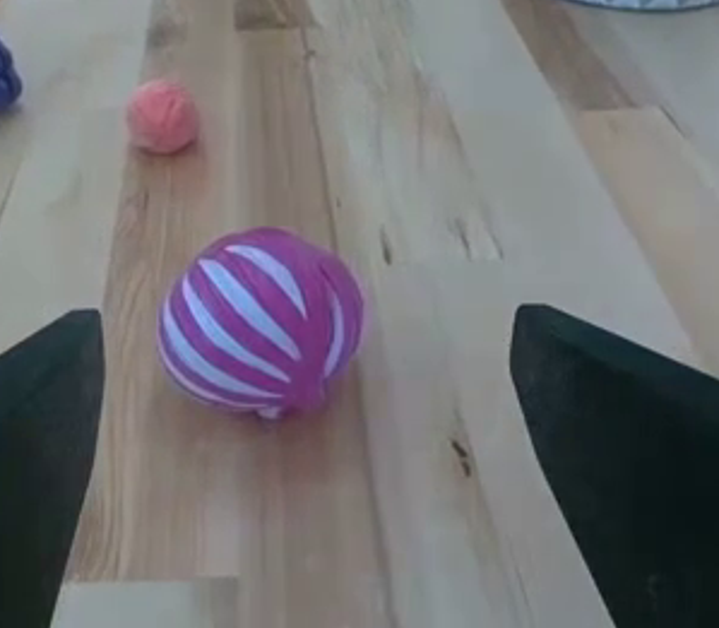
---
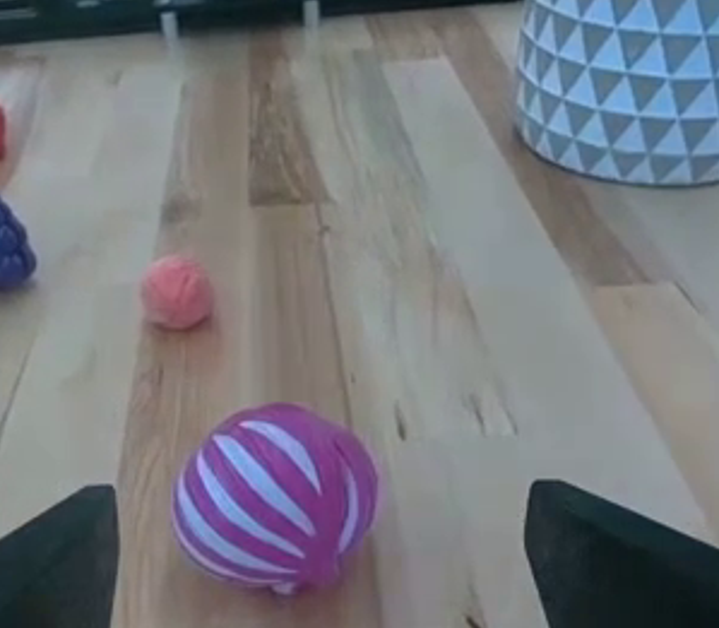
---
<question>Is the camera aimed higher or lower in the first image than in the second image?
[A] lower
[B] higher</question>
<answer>A</answer>
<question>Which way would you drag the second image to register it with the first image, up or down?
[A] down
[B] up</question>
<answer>B</answer>
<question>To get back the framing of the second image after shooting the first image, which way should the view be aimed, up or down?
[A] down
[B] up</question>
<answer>B</answer>
